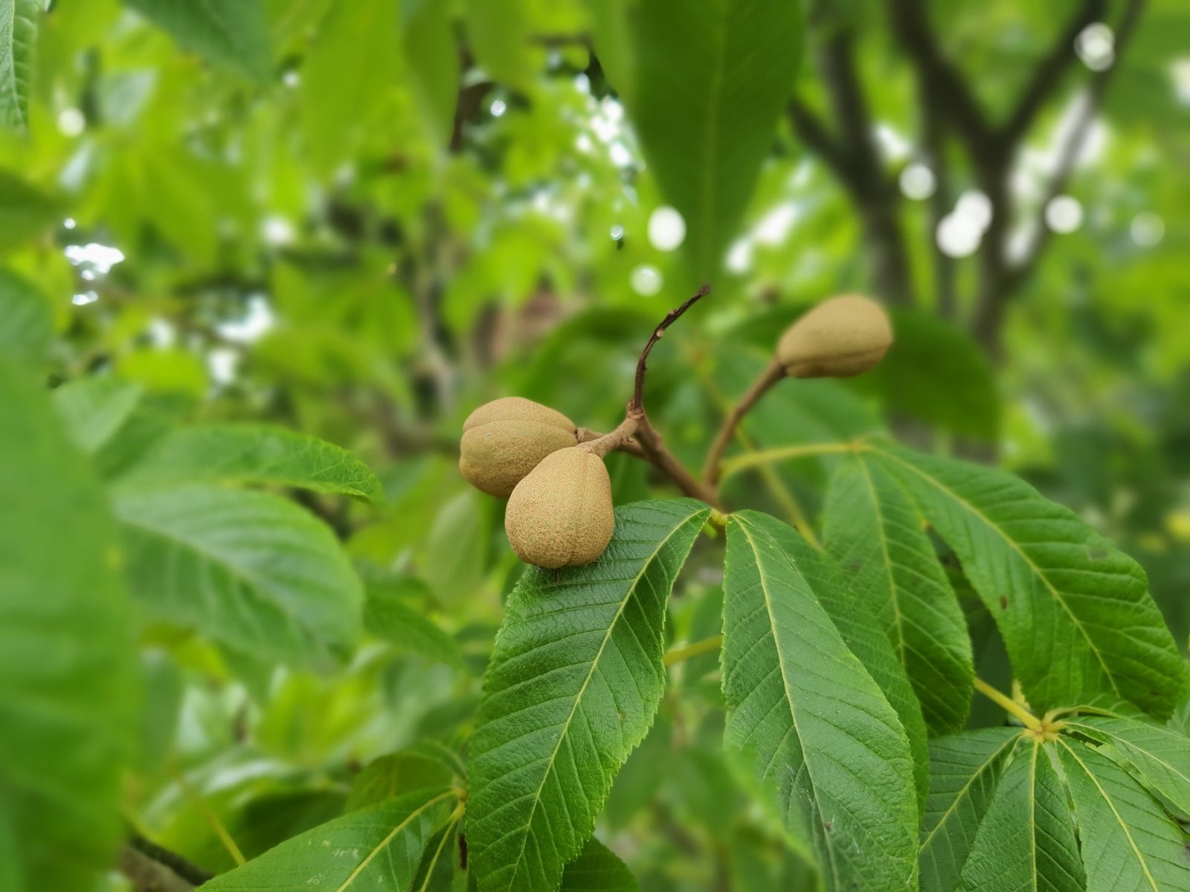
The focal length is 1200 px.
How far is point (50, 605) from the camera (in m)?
0.202
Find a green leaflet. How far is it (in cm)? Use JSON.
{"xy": [862, 641], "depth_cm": 30.1}
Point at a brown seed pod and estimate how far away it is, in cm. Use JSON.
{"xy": [836, 339], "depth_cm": 37.6}
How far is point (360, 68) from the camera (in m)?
0.497
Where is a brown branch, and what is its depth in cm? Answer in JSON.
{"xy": [737, 418], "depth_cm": 38.6}
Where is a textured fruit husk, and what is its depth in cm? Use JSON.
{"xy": [562, 511], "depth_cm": 29.5}
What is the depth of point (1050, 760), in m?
0.304
